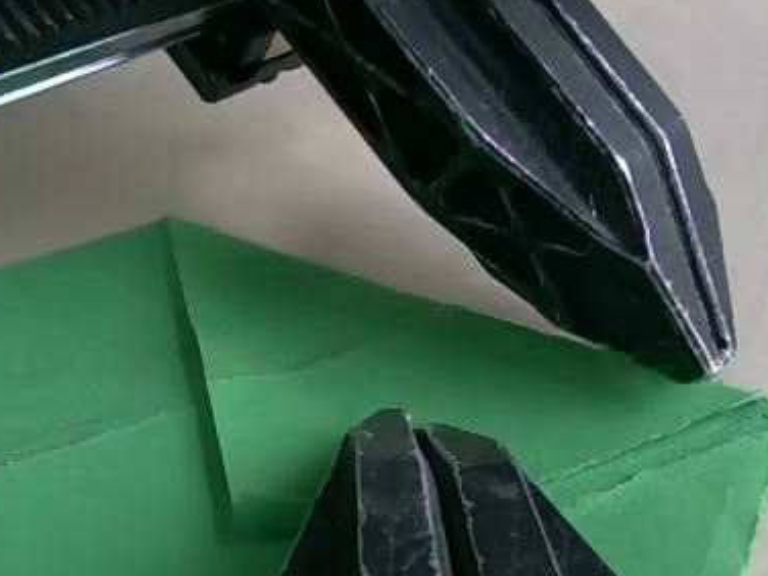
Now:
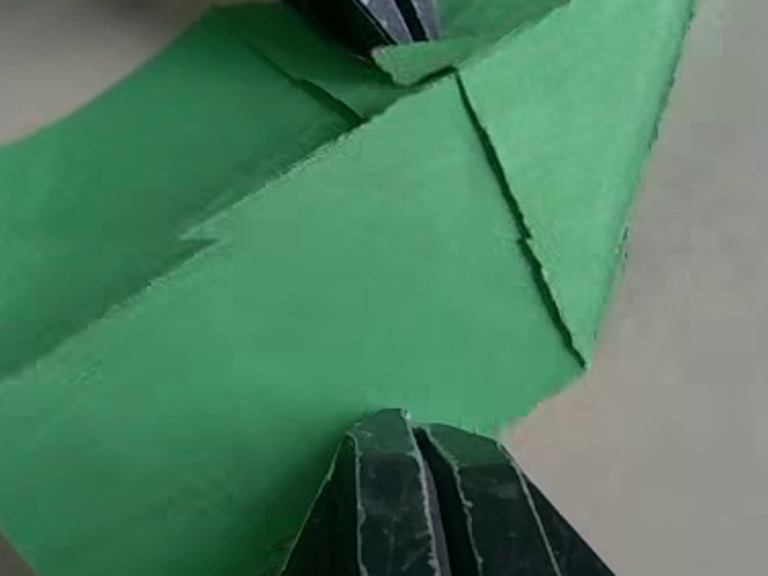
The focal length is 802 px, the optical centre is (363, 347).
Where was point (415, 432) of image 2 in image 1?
on the gripper
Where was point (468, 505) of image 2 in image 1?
on the gripper
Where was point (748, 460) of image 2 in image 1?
out of view
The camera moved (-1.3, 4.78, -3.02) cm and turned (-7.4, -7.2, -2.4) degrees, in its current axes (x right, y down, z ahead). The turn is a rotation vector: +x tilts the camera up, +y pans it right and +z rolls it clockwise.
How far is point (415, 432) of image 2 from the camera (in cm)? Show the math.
In image 1: it moves with the camera, so can't triangulate
Estimated depth ≈ 9.8 cm
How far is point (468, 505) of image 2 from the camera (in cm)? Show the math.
In image 1: it moves with the camera, so can't triangulate
Estimated depth ≈ 7.3 cm
